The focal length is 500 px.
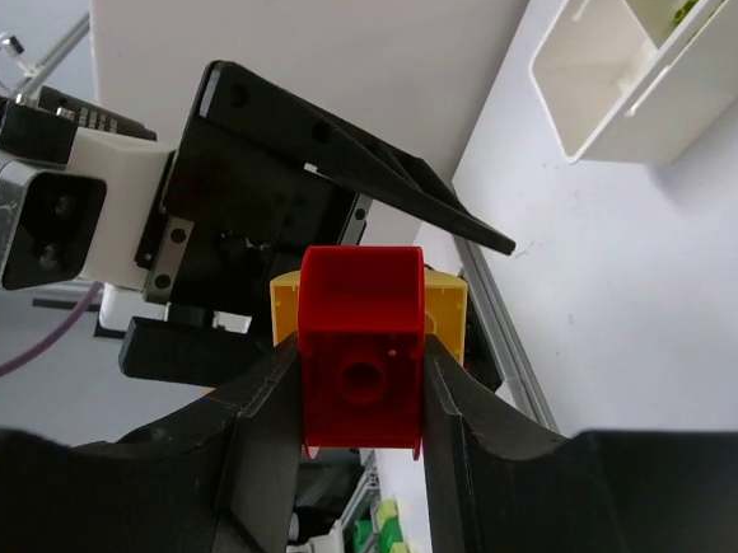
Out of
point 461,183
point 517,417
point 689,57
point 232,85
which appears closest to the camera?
point 517,417

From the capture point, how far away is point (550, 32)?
0.439 meters

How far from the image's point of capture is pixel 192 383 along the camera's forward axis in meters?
0.202

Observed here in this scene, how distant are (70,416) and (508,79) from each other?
3.129 meters

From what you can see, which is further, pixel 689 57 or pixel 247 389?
pixel 689 57

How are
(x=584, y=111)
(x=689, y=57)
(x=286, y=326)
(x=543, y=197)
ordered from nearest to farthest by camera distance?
(x=286, y=326) < (x=689, y=57) < (x=584, y=111) < (x=543, y=197)

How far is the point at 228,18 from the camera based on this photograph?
655 millimetres

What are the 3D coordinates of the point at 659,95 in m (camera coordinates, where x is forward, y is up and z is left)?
(0.339, 0.126, -0.203)

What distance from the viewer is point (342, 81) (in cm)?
73.1

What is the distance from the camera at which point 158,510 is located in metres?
0.055

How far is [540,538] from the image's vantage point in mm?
43

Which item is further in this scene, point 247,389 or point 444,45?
point 444,45

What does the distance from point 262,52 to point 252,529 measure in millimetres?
713

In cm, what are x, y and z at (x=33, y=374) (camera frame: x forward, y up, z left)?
(299.9, -58.3, 199.4)

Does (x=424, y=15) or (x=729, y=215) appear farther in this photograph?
(x=424, y=15)

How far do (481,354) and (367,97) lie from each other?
1.354 ft

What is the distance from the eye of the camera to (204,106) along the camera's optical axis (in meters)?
0.179

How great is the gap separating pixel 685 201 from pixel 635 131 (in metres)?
0.074

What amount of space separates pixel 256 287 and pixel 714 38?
32.0 centimetres

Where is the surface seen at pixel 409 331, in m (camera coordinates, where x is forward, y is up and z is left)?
(0.120, -0.013, -0.010)

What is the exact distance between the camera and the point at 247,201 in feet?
0.675

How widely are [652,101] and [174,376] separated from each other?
0.351 metres

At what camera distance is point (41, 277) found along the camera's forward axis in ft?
0.572
